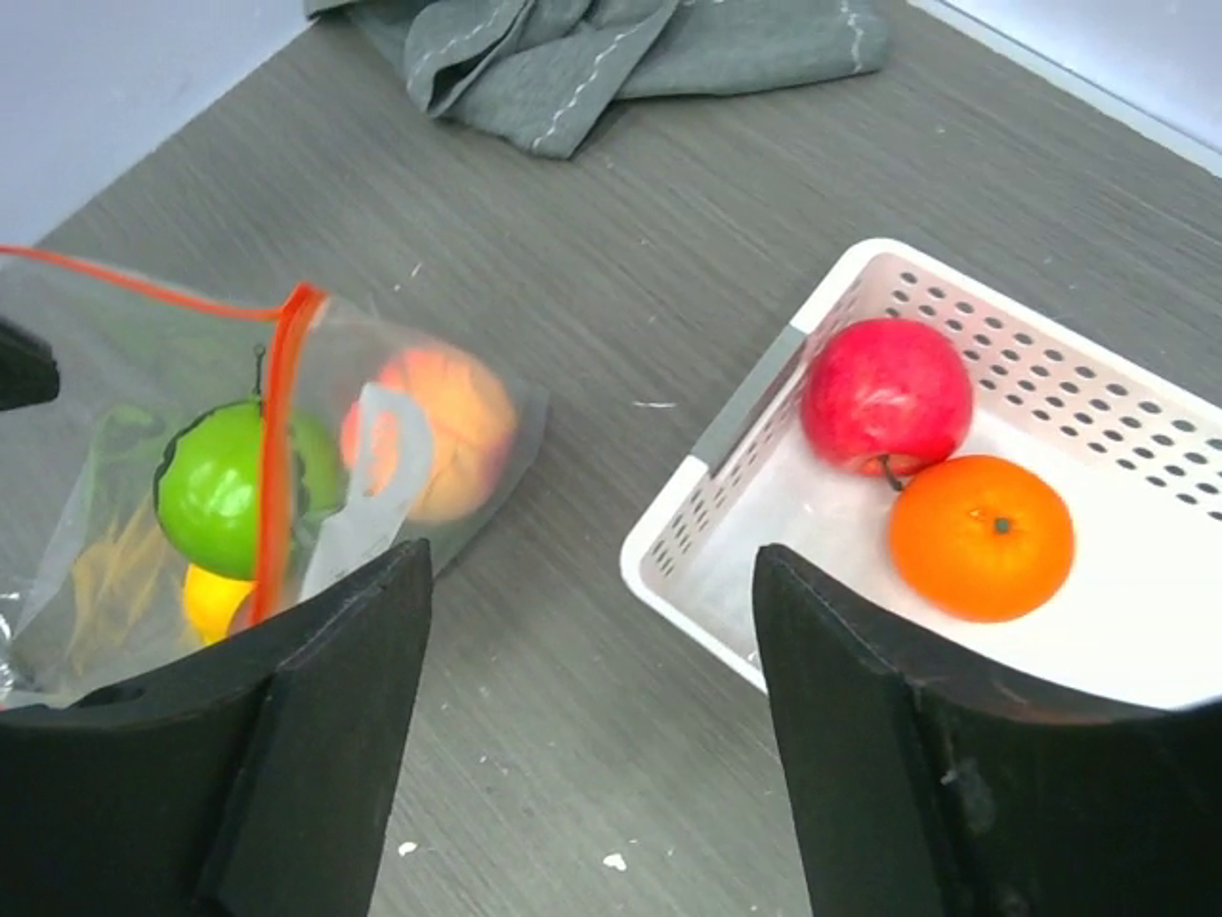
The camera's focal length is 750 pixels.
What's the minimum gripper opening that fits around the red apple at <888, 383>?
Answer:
about 7.5 centimetres
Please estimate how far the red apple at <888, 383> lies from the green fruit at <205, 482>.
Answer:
about 29.8 centimetres
